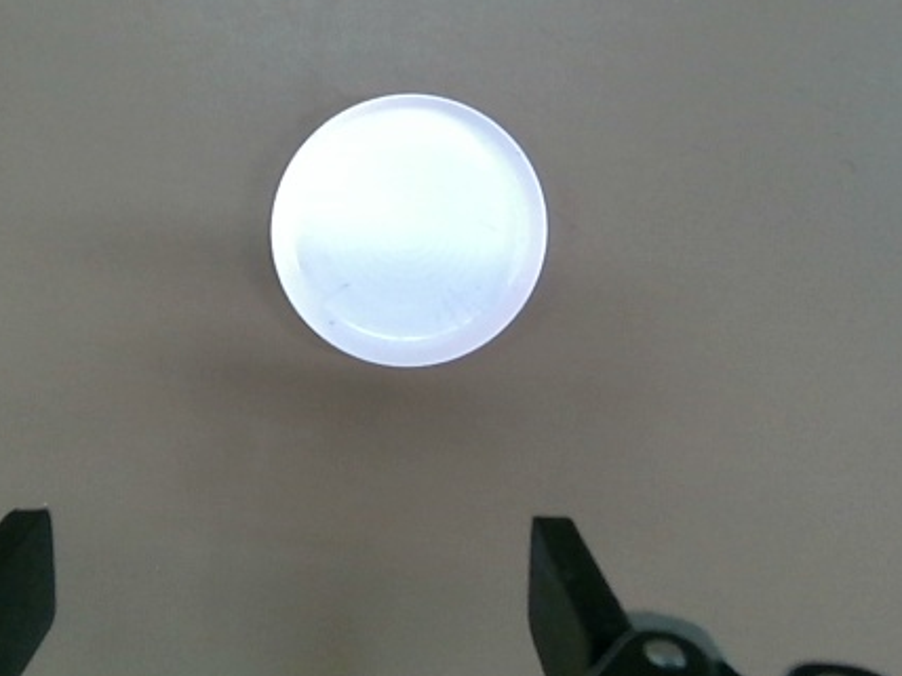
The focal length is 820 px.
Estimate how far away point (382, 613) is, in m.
0.61
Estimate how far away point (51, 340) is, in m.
0.57
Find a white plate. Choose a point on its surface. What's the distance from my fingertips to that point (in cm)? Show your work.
Where the fingertips would meet: pixel (299, 535), depth ≈ 16.4 cm
White plate: pixel (412, 226), depth ≈ 55.3 cm
Ahead = object depth - fingertip depth = 55.3 - 16.4 = 38.9 cm
Right of the fingertips ≈ 5.1 cm
Down from the fingertips ≈ -6.8 cm
Distance = √(ahead² + right² + down²) = √(38.9² + 5.1² + (-6.8)²) = 39.8 cm
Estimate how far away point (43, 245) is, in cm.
56.1
